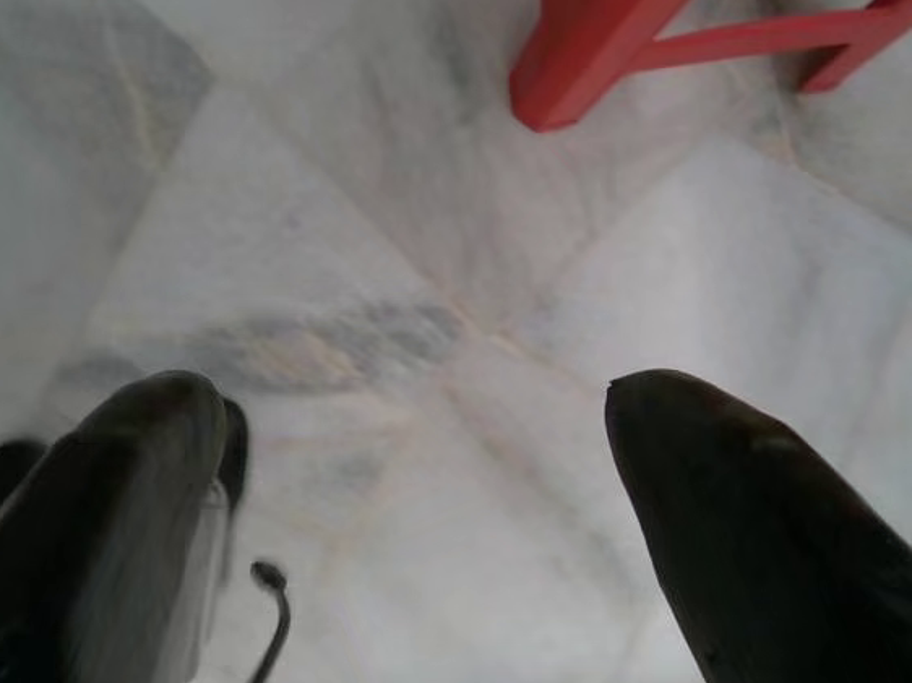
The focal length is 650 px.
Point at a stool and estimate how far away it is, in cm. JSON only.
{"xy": [602, 38], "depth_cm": 47.7}
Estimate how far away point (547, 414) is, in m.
0.65
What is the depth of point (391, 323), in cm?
63.6
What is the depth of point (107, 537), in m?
0.06
